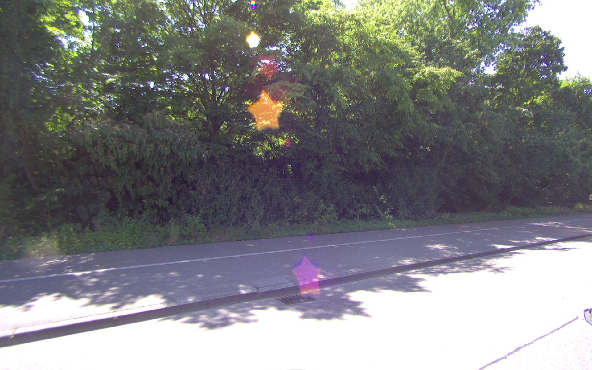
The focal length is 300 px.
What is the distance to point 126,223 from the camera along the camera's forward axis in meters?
8.55

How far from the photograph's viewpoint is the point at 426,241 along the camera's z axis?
9.21 m

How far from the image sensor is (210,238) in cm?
906

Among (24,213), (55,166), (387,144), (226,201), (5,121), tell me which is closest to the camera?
(5,121)

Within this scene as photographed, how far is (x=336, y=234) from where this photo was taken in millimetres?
10283

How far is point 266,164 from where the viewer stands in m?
14.8

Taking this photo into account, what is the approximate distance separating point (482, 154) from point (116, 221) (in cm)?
2034

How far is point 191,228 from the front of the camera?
29.1 feet

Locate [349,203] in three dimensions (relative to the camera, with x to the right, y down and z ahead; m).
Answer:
(2.28, 0.67, 13.53)

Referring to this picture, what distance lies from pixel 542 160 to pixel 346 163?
15357 mm

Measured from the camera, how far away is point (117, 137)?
807 cm

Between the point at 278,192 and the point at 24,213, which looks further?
the point at 278,192

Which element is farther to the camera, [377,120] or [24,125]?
[377,120]

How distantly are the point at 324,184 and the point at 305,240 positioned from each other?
3846 millimetres

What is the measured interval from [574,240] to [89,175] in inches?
632

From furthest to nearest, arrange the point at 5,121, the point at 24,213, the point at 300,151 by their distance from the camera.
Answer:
the point at 300,151, the point at 24,213, the point at 5,121

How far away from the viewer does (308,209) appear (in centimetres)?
1175

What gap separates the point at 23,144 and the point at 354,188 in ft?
37.9

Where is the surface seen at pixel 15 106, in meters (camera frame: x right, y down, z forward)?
(-6.63, -1.82, 7.11)

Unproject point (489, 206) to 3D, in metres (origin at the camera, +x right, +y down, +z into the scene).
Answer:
(11.97, 1.17, 19.03)

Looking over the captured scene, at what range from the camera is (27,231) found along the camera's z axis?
25.8 ft

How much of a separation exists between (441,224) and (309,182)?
6122 millimetres

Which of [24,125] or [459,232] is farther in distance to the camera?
[459,232]
